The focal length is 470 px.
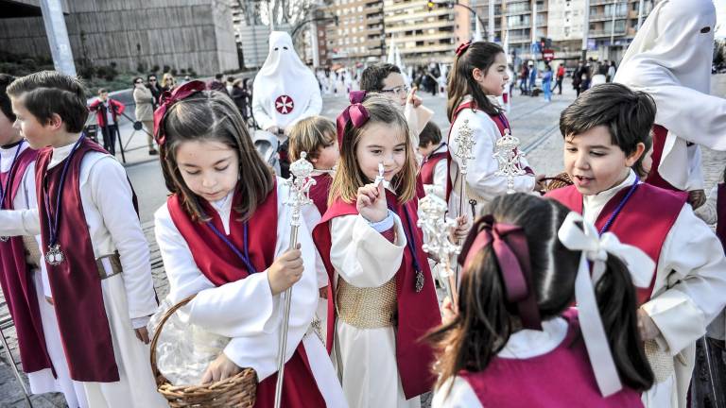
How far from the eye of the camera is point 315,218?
258cm

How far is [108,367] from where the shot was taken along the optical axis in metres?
2.28

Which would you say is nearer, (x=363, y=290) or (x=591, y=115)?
(x=591, y=115)

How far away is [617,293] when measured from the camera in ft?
3.55

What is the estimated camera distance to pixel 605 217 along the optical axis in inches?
66.3

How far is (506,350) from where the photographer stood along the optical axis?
109 centimetres

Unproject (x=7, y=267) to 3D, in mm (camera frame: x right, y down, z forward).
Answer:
(-2038, 365, 2666)

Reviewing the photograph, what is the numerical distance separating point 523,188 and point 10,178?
9.55ft

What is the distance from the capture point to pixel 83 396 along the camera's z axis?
256 centimetres

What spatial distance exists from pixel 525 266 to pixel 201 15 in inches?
1181

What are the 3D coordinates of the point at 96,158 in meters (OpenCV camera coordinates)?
(-1.29, -0.22, 2.26)

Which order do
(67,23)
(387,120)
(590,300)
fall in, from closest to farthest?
1. (590,300)
2. (387,120)
3. (67,23)

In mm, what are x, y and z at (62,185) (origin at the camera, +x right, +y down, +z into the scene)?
(-1429, -88, 2217)

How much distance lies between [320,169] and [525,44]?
3127 inches

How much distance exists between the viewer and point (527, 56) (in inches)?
2500

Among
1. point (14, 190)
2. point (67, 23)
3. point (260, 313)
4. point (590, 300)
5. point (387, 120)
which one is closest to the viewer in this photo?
point (590, 300)

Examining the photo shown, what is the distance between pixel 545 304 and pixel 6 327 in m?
4.38

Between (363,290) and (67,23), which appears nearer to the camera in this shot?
(363,290)

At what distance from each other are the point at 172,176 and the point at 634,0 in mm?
74358

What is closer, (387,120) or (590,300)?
(590,300)

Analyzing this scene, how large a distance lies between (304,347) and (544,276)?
1.06 meters

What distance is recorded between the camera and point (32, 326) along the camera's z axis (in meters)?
2.67

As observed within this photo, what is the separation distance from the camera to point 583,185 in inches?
66.6
